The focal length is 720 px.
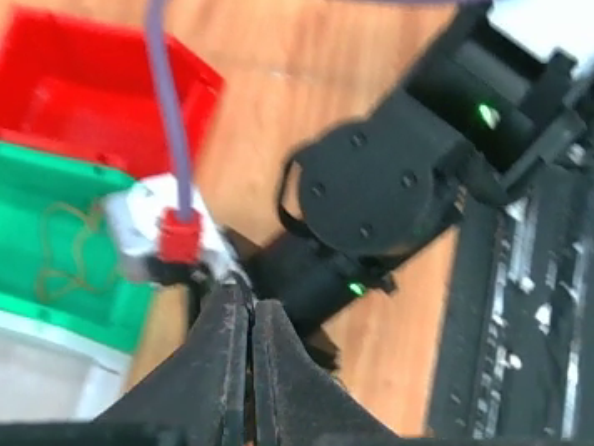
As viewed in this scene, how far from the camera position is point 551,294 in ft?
1.890

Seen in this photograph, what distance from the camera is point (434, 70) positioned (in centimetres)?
35.6

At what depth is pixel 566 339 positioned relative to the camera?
563mm

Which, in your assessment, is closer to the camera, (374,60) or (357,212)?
(357,212)

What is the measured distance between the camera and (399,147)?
29.7 cm

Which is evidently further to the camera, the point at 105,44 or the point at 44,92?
the point at 44,92

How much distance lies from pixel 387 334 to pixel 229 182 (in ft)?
0.593

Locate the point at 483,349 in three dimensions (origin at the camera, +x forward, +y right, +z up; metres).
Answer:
(0.564, 0.142, -0.097)

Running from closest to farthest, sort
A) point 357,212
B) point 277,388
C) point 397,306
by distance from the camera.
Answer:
point 277,388 < point 357,212 < point 397,306

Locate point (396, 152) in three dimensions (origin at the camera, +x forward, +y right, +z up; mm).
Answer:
(297, 40, 29)

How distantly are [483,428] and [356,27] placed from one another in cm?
36.0

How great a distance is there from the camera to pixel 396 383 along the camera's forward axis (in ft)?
1.817

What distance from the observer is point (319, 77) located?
642mm

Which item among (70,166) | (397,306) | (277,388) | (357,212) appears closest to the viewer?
(277,388)

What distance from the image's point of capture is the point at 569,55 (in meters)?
0.328

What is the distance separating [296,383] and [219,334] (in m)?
0.024

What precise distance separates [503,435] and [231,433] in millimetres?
506

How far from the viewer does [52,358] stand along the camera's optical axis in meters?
0.557

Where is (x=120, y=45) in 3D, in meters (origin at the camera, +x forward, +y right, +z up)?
(0.580, -0.144, 0.144)

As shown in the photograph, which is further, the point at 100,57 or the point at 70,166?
the point at 100,57

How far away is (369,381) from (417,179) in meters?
0.294

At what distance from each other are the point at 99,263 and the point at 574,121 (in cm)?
38.0

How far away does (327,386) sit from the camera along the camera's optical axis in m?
0.096
